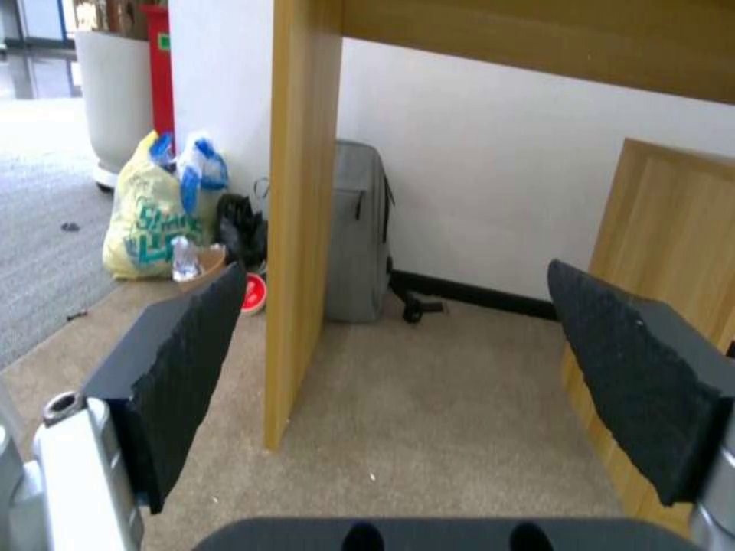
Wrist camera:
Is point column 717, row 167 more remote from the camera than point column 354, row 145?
no
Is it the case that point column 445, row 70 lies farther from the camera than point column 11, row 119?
no
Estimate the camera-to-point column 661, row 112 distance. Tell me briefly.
Depth: 1050 mm.
